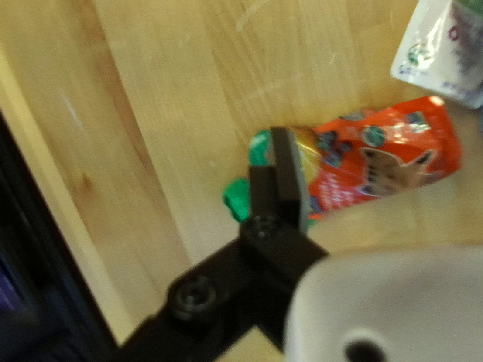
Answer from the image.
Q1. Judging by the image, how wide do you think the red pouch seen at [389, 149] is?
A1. The estimated width of the red pouch seen at [389, 149] is 56 mm.

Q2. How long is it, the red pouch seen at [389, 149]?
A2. A ruler laid along the red pouch seen at [389, 149] would read about 81 mm.

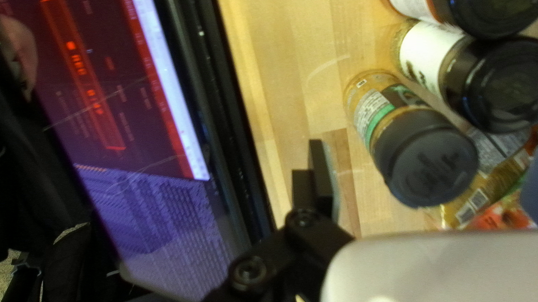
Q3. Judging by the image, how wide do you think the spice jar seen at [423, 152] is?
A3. The estimated width of the spice jar seen at [423, 152] is 40 mm.

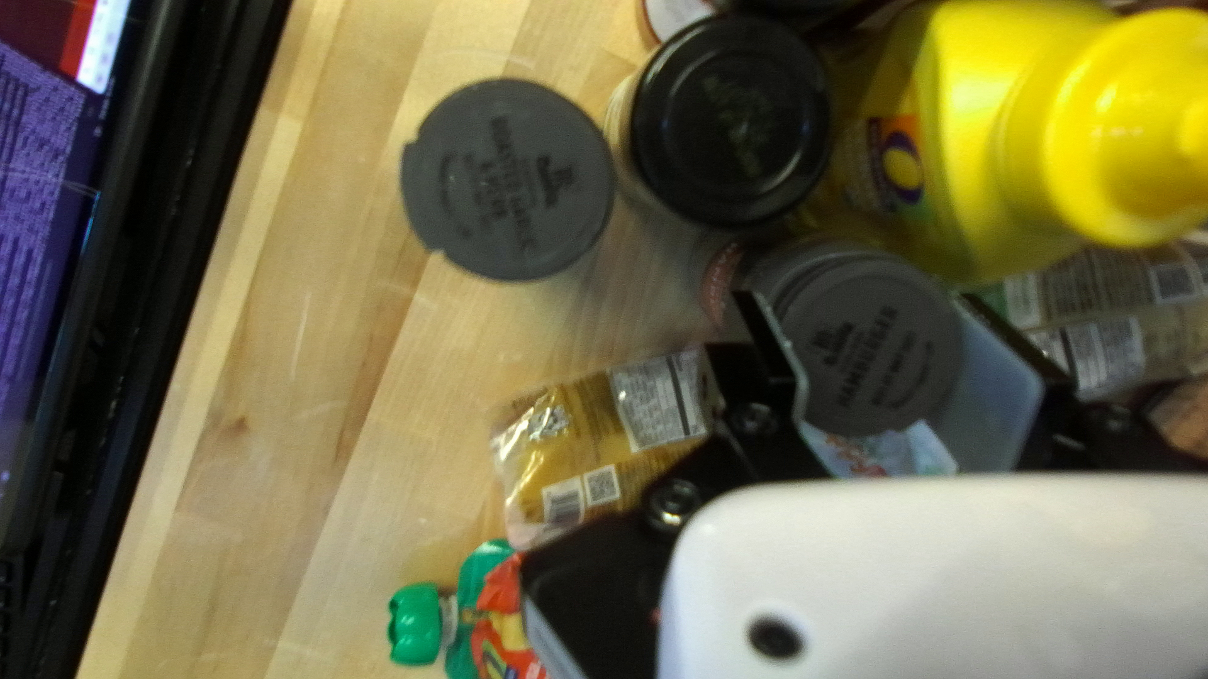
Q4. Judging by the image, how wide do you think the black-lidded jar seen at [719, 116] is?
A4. The estimated width of the black-lidded jar seen at [719, 116] is 45 mm.

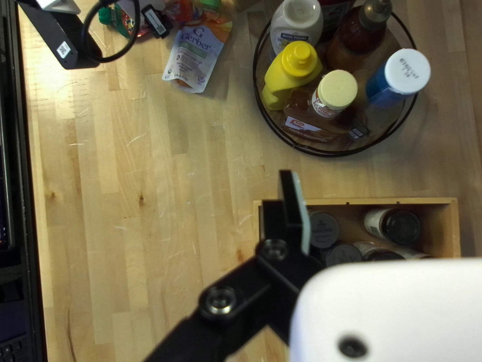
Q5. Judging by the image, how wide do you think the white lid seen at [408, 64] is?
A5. The estimated width of the white lid seen at [408, 64] is 40 mm.

